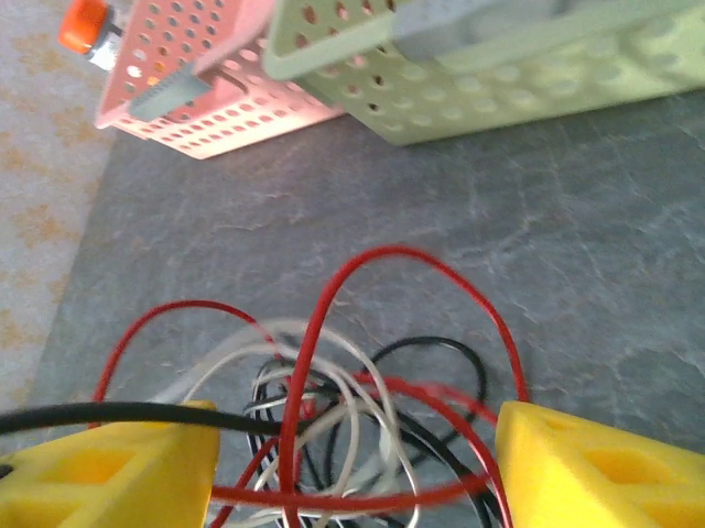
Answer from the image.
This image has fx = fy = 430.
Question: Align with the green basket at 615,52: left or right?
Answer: right

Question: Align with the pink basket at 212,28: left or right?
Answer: left

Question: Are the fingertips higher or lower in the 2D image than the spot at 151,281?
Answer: lower

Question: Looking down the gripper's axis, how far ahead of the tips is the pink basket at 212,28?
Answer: 366 millimetres

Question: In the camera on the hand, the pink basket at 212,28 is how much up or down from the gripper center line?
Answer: up 93 millimetres

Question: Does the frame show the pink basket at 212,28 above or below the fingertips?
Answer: above

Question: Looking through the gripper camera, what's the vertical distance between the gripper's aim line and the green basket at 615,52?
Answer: up 73 millimetres

